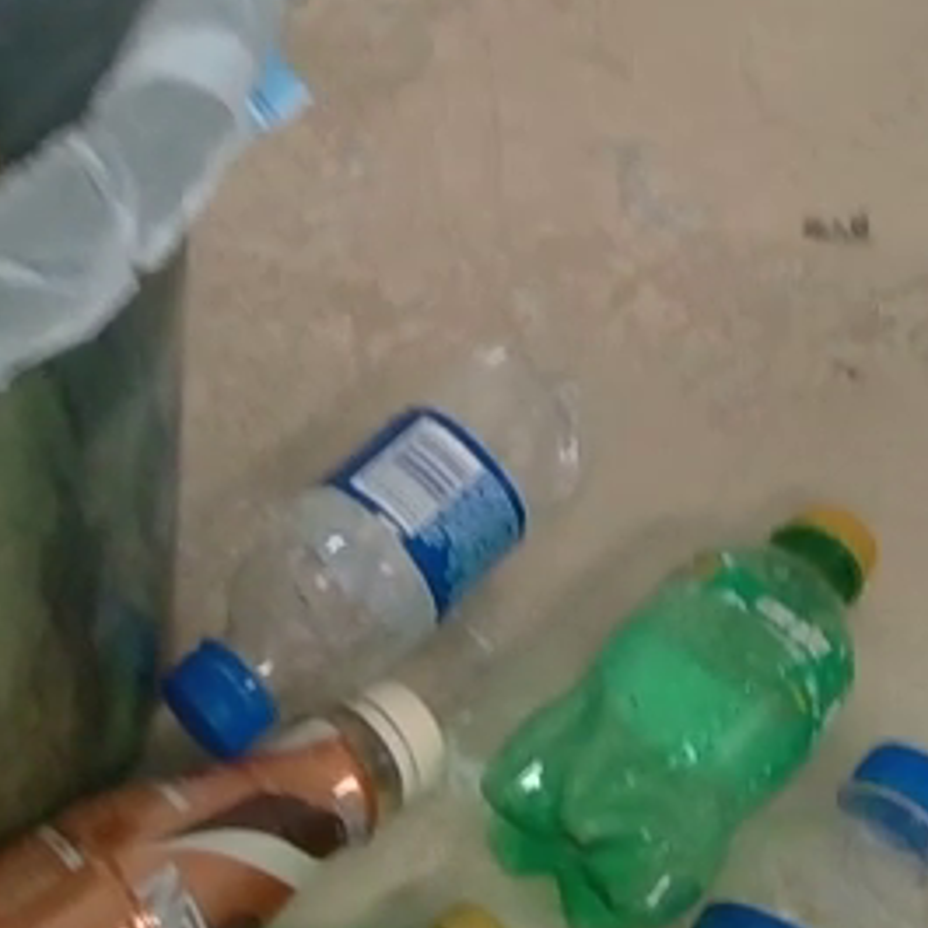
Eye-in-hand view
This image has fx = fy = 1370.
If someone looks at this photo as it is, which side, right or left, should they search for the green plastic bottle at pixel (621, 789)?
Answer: Right
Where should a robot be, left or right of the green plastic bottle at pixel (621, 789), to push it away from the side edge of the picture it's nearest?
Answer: Right
